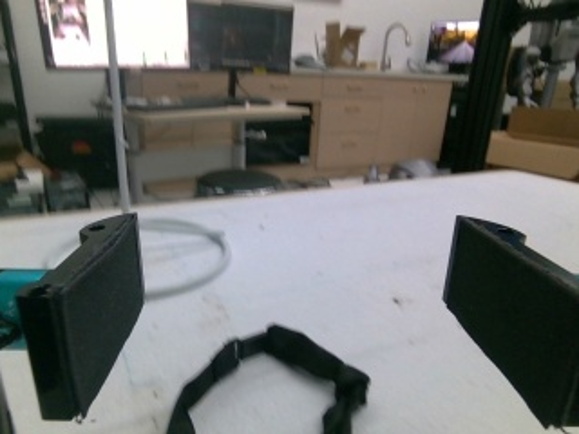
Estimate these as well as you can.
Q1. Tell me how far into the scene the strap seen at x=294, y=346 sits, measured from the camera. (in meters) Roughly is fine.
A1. Its depth is about 0.20 m.

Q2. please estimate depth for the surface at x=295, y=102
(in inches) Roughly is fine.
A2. I'd say 116 in.

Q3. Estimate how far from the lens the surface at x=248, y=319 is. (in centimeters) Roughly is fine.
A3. Roughly 23 cm.

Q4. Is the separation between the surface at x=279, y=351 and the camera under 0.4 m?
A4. yes

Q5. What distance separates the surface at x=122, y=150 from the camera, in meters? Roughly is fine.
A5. Estimated at 0.27 m.

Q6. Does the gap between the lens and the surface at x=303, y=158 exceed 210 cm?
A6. yes

